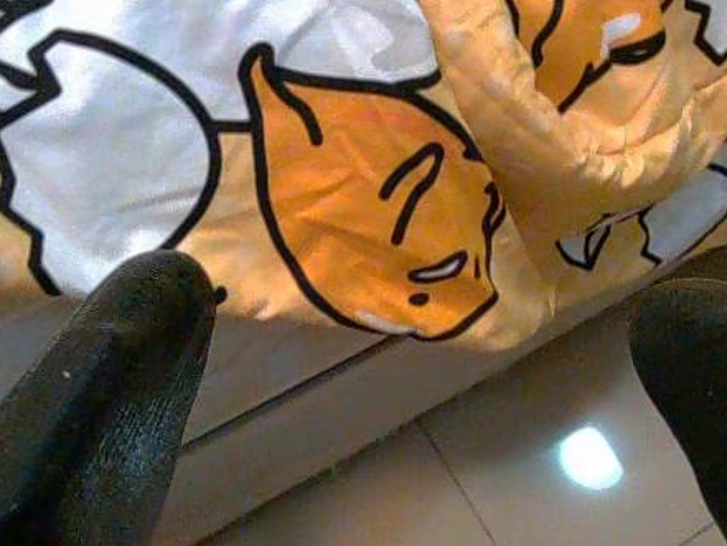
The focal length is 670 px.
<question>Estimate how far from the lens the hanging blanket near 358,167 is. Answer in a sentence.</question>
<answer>Measured from the camera, the hanging blanket near 358,167 is 11.6 inches away.</answer>
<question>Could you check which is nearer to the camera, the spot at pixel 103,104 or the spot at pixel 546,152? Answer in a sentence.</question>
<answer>Between the spot at pixel 103,104 and the spot at pixel 546,152, the one closer to the camera is the spot at pixel 103,104.</answer>
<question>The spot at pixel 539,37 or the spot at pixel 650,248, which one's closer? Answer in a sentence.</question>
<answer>Between the spot at pixel 650,248 and the spot at pixel 539,37, the one that comes first in depth is the spot at pixel 539,37.</answer>
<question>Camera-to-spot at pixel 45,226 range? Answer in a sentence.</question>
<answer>In camera coordinates, the spot at pixel 45,226 has a depth of 11.0 inches.</answer>
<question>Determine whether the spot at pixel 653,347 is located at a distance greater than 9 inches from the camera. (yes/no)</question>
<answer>No</answer>
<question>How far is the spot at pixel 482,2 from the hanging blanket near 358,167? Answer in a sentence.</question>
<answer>Measured in 3D, the distance from the spot at pixel 482,2 to the hanging blanket near 358,167 is 3.6 inches.</answer>
